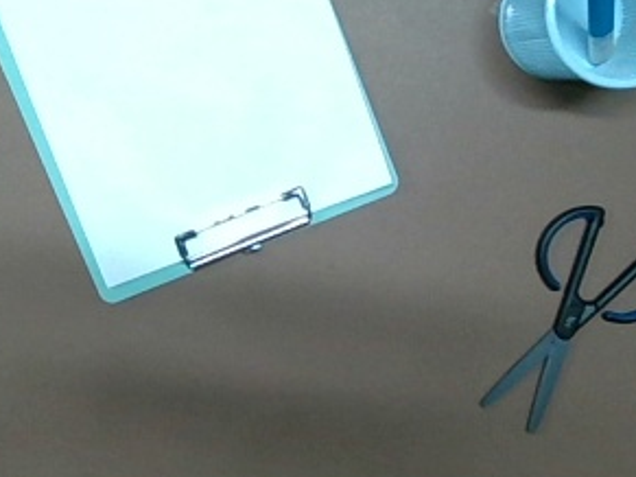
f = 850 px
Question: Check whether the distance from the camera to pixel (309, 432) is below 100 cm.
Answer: Yes

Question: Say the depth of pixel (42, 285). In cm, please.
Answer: Roughly 58.0 cm

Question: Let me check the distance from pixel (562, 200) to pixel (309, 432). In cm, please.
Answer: Roughly 23.9 cm

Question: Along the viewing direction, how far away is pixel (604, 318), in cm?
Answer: Roughly 61.4 cm

